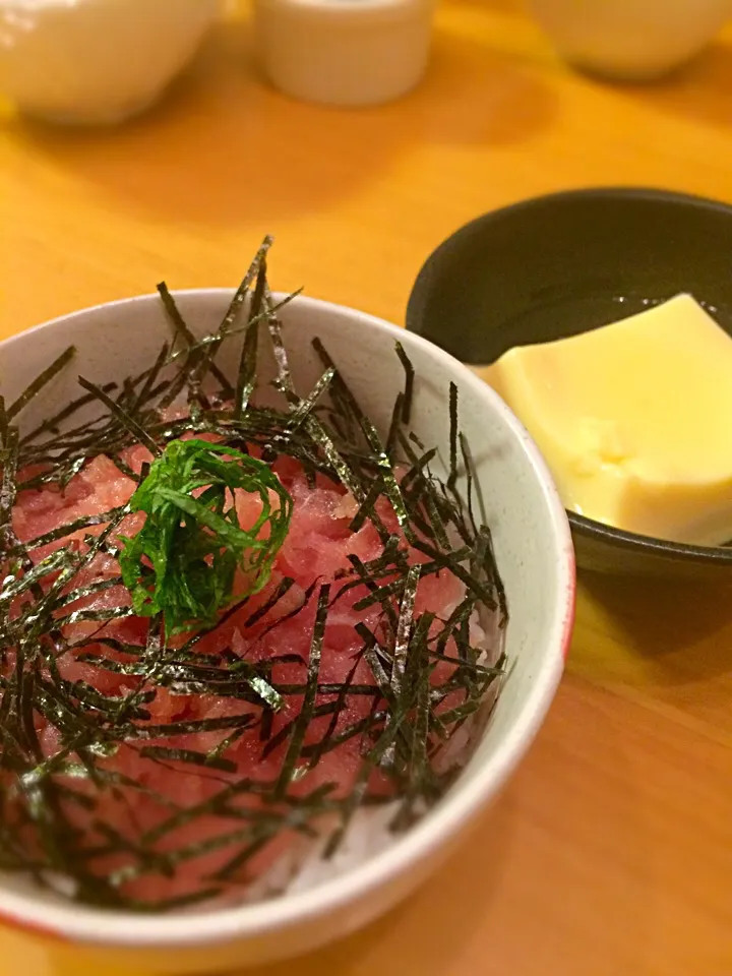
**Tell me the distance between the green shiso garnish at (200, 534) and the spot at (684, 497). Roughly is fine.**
122mm

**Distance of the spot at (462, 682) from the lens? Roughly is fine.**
231mm

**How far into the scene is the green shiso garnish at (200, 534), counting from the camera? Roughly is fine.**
230mm

